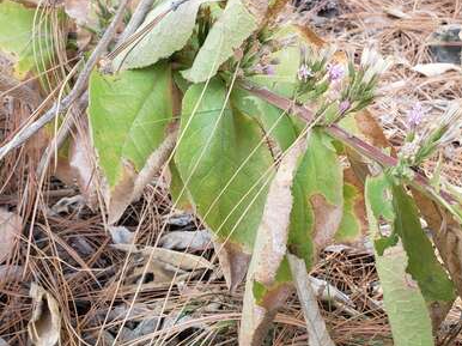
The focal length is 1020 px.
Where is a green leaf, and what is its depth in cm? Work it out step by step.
Position in the image: (223, 163)
Edges: (204, 84), (247, 249)
Span in the image = sqrt((247 - 204)^2 + (249 - 84)^2) = 171 px
Physical span ≈ 10.9 cm
Depth = focal length * physical span / span in the image = 1020 * 10.9 / 171 = 65.0 cm
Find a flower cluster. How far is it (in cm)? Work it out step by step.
Position in the image: (339, 80)
Edges: (296, 86), (389, 66)
Span in the image = sqrt((389 - 296)^2 + (86 - 66)^2) = 95 px
Physical span ≈ 5.8 cm
Depth = focal length * physical span / span in the image = 1020 * 5.8 / 95 = 62.3 cm
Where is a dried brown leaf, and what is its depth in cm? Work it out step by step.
Position in the image: (187, 240)
Edges: (159, 241), (211, 240)
Span in the image = sqrt((211 - 159)^2 + (241 - 240)^2) = 52 px
Physical span ≈ 4.1 cm
Depth = focal length * physical span / span in the image = 1020 * 4.1 / 52 = 80.4 cm
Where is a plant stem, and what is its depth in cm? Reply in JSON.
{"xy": [394, 162], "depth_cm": 58.6}
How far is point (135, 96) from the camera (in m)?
0.656
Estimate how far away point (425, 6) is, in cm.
136.5
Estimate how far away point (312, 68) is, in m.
0.623
